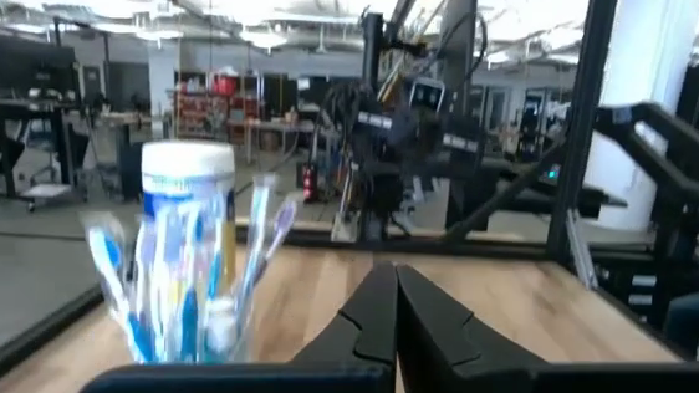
Depth check: which is nearer the camera, the surface at [67, 328] or the surface at [662, 264]?
the surface at [67, 328]
What is the range offset of the surface at [637, 255] behind the surface at [69, 320]? Measure in cm.
33.2 cm
I wonder if the surface at [105, 323] is further away from the camera than the surface at [515, 348]. Reply YES or NO.
YES
Tell me how far it is between the surface at [515, 348] and the surface at [69, 320]. Measure in cm.
51.2 cm
Is distance camera to the surface at [438, 378] smaller than 20 cm? Reply YES or NO.
YES
Distance from the surface at [662, 264] to the surface at [637, 255]? Measure in cm.
5.5 cm
